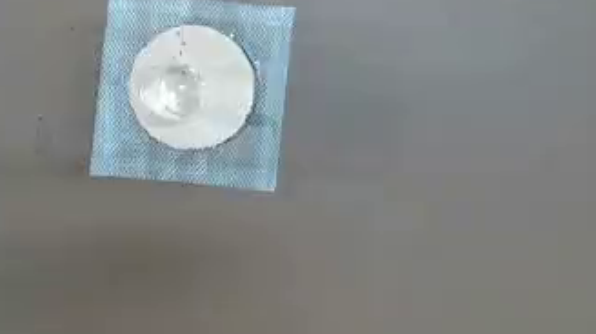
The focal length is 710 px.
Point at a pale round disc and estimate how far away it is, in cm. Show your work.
Position in the image: (191, 78)
Endpoints: (129, 87), (253, 87)
Size in the image = 253 − 129 = 124 px
True size ≈ 8.2 cm
Depth = focal length × true size ÷ size in the image = 710 × 8.2 ÷ 124 = 47.0 cm
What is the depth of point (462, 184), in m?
0.593
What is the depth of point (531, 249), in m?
0.594
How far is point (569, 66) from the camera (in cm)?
58.5
